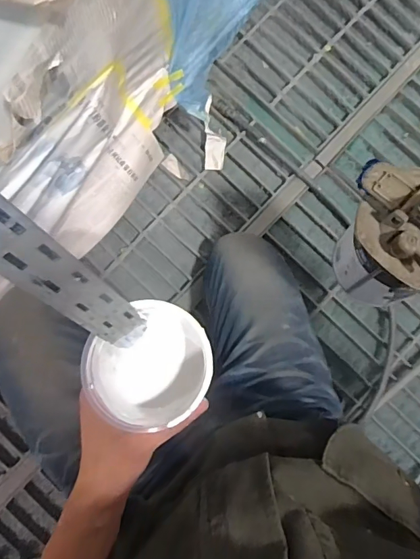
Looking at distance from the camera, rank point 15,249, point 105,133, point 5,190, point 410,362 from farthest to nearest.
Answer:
1. point 410,362
2. point 105,133
3. point 5,190
4. point 15,249

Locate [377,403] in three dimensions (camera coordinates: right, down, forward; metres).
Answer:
(0.326, 0.240, 0.853)

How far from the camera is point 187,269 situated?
892 mm

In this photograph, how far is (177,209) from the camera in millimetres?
898

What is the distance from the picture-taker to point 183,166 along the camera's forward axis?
0.911 m

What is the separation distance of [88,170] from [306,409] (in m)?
0.473

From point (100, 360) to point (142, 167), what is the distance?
0.512 metres

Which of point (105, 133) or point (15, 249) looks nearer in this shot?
point (15, 249)

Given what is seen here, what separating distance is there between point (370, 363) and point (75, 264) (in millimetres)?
783

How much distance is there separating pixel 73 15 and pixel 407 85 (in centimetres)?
75.5

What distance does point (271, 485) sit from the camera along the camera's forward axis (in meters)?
0.327

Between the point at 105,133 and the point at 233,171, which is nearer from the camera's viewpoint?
the point at 105,133

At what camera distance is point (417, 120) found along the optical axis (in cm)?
90.9

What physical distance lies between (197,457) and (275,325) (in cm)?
23.0

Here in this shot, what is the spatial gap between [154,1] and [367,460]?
1.739 ft

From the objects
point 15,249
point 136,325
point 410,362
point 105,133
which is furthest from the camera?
point 410,362

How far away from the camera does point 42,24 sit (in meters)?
0.377

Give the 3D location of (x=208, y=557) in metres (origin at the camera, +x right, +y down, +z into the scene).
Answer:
(-0.001, 0.183, 0.294)

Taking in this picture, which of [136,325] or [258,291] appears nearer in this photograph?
[136,325]

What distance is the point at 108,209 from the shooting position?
0.786 meters

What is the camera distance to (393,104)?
89.9 cm

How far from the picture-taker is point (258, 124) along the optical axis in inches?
35.43

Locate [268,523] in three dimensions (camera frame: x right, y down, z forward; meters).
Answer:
(0.039, 0.163, 0.297)
